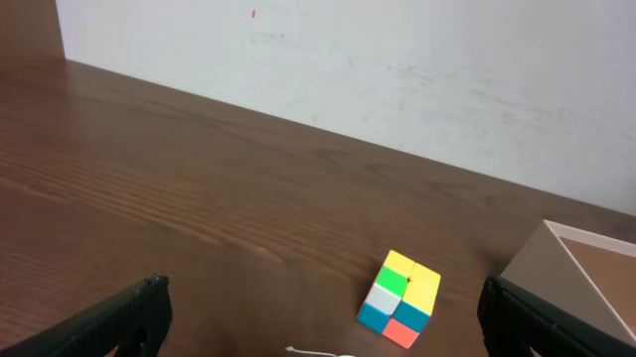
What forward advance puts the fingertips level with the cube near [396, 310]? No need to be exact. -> ~12 centimetres
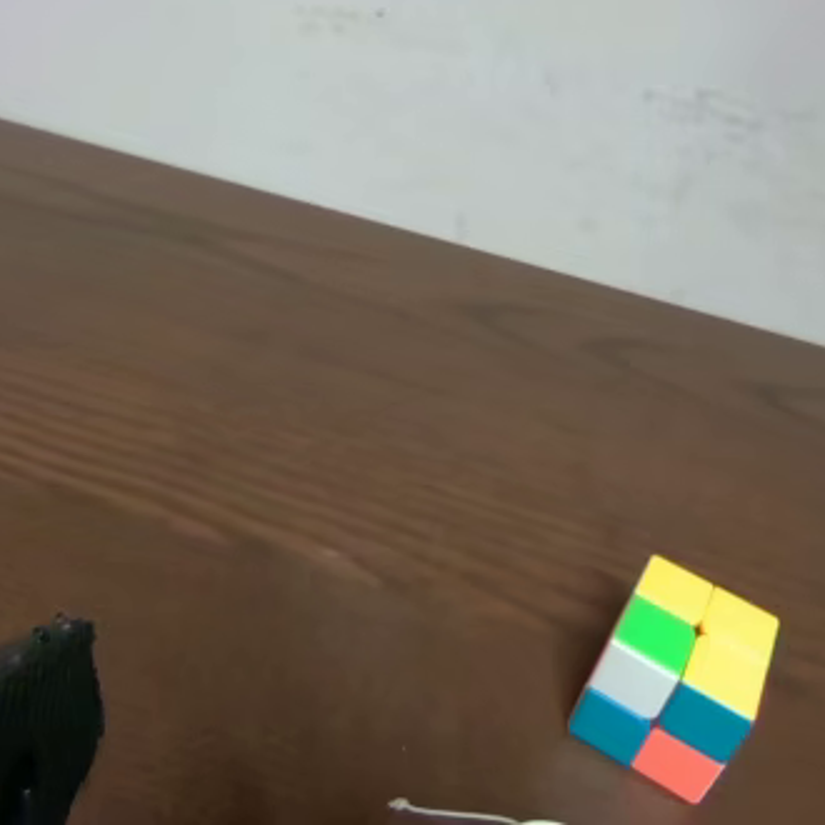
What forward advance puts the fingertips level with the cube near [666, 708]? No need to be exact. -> ~12 centimetres
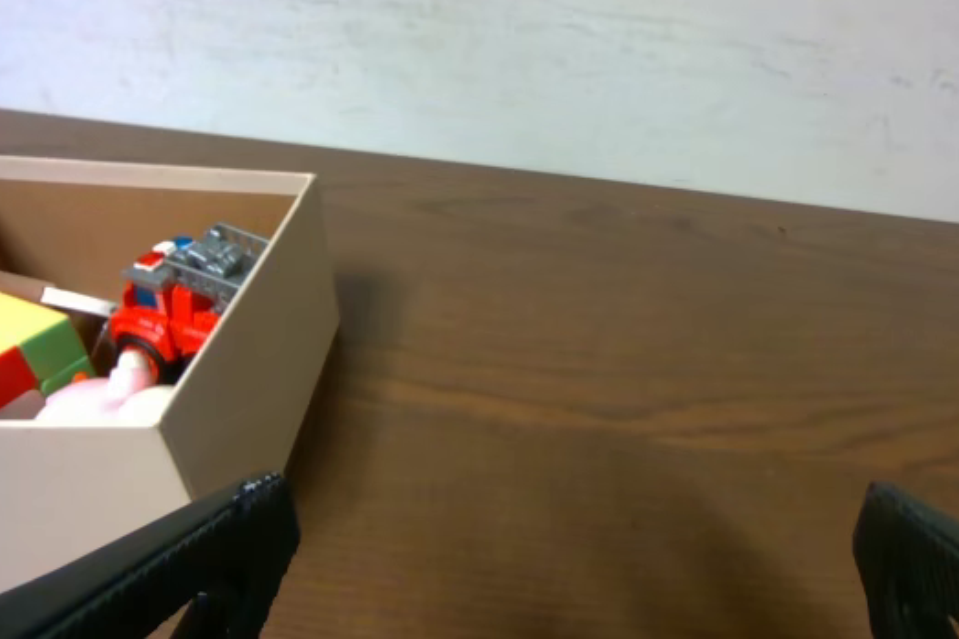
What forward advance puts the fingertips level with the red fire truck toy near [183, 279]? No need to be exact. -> ~19 centimetres
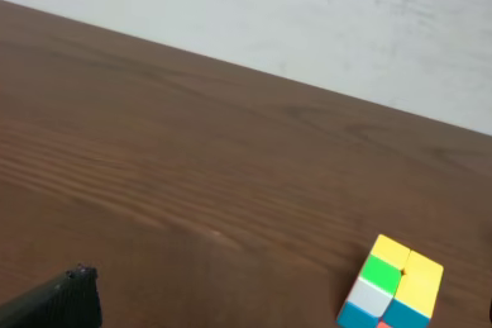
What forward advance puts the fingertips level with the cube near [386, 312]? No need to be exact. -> ~12 centimetres
